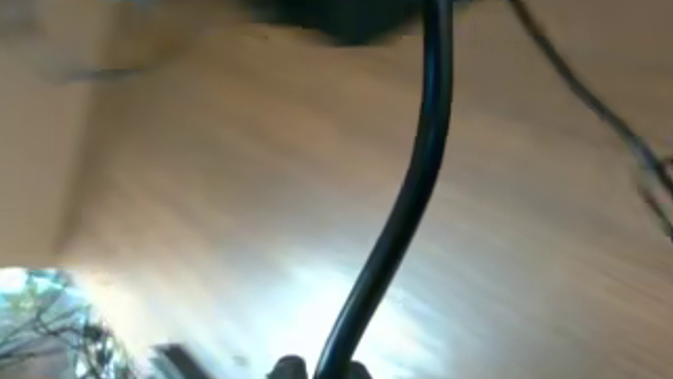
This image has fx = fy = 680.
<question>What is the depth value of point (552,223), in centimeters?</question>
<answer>39.7</answer>
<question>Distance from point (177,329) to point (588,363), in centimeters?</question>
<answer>44.1</answer>
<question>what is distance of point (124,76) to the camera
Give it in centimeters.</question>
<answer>85.7</answer>
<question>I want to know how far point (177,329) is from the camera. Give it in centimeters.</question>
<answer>69.8</answer>
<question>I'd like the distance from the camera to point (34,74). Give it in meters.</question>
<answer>0.862</answer>
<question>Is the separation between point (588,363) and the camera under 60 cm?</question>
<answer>yes</answer>
